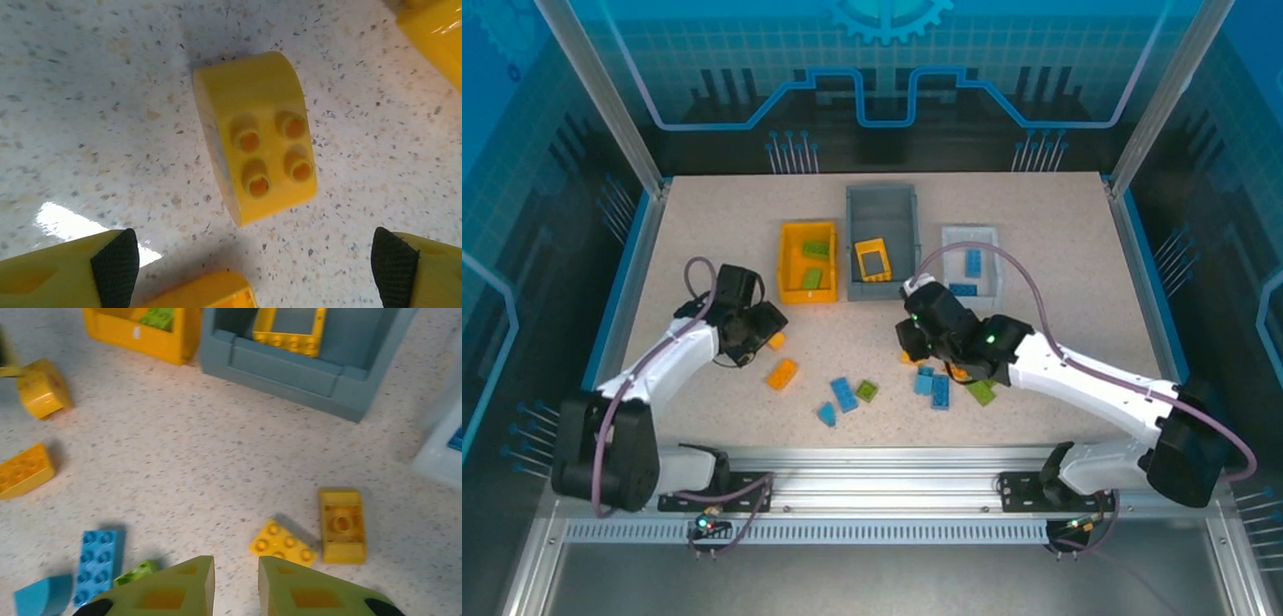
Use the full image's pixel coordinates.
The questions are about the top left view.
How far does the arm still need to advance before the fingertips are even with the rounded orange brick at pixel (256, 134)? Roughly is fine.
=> 29 millimeters.
